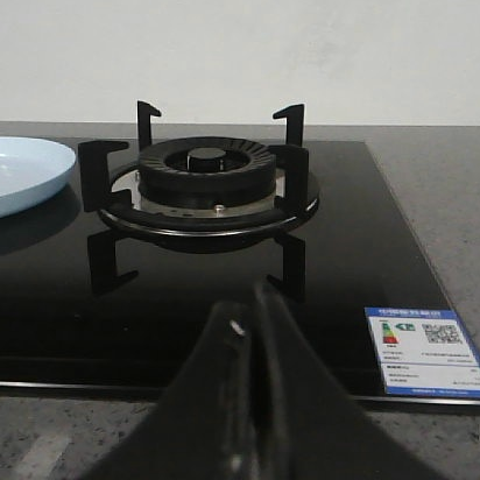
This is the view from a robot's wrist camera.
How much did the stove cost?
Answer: I can't tell the stove's price from the photo.
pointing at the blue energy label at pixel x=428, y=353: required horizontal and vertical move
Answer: right: 83 millimeters and down: 93 millimeters
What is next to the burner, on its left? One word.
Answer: Plate
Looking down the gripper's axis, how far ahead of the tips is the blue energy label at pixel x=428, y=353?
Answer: 123 millimeters
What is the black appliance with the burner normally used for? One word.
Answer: Cooking
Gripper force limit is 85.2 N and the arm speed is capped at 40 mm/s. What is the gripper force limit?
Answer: The gripper force limit is 85.2 N.
